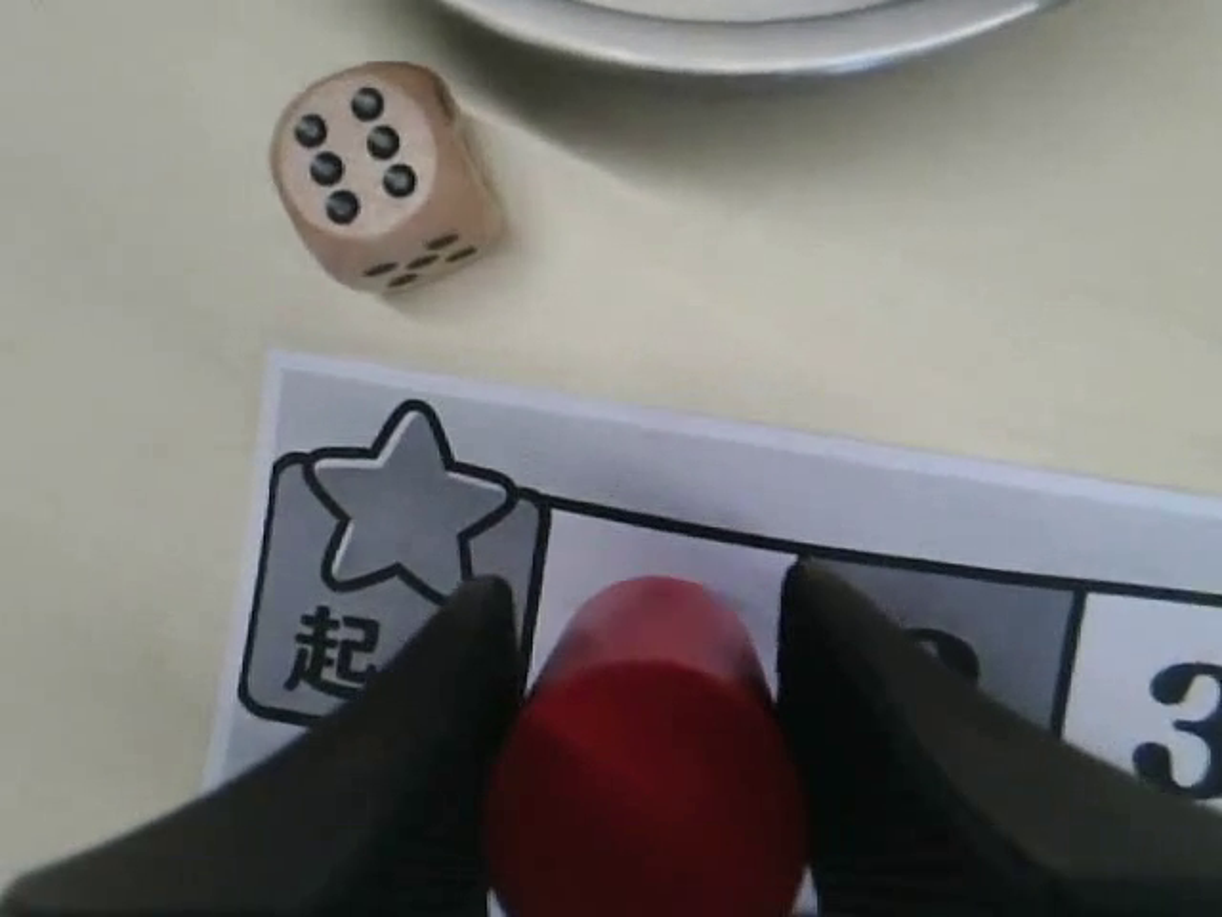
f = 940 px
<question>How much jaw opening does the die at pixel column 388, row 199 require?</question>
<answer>~3.0 cm</answer>
